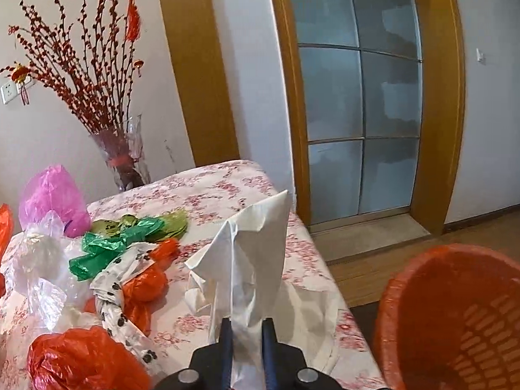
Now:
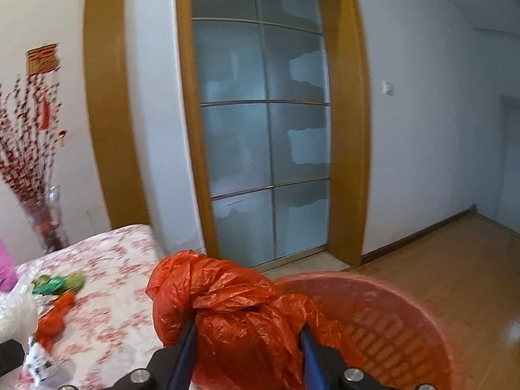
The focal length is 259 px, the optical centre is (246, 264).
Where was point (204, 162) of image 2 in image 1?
[302, 103]
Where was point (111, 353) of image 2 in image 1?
hidden
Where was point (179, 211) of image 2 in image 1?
[272, 152]
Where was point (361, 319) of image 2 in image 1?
[498, 306]
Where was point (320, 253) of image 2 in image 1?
[402, 214]
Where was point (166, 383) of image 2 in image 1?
on the gripper
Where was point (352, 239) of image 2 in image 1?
[437, 206]
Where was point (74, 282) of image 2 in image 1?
[174, 224]
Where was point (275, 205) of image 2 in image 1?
[364, 158]
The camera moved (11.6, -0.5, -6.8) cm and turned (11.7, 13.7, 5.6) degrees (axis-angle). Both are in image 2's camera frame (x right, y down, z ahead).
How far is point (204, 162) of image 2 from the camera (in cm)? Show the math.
In image 1: (302, 103)
Lens distortion: too large to triangulate
Depth ≈ 95.7 cm
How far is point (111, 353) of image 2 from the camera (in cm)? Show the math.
In image 1: hidden, so can't triangulate
Depth ≈ 24.2 cm
